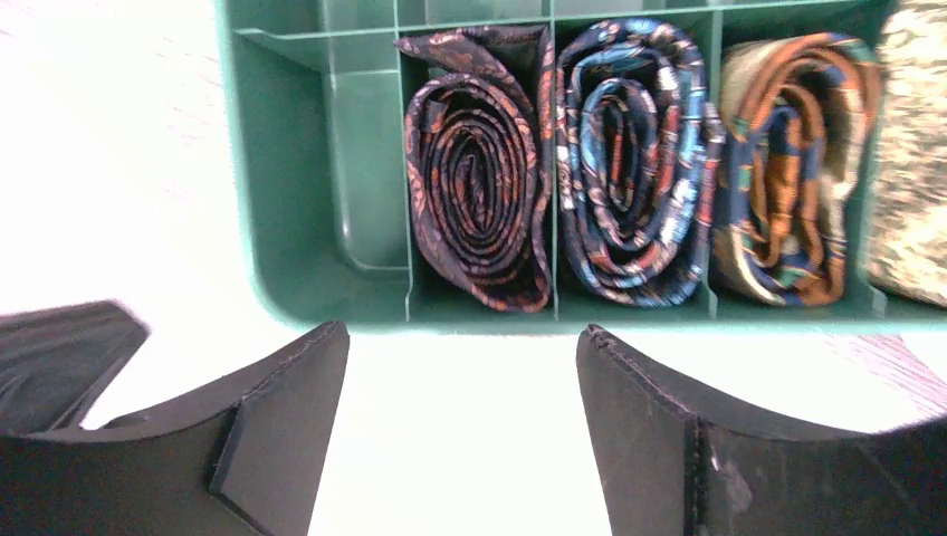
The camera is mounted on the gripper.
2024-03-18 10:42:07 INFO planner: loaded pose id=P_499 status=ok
Teleop check — nudging the hand 16 cm forward, would it still be short of the green tray at (335, 279)?
=> No
You're trying to reach the green tray at (335, 279). Move left or right?
=> left
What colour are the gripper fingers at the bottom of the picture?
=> The gripper fingers are black.
Lateral offset, tool tip to the dark brown coil at (480, 179) (centimetres)? Positive means right.
=> +0.9
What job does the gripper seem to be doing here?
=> Sorting rolled fabric into compartments.
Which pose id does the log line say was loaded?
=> The log line says pose P_499 was loaded.
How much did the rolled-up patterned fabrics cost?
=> Can't tell from a photo.
What's the approach-axis offset to the dark brown coil at (480, 179) from the fingertips (centimetres)?
=> 8.0
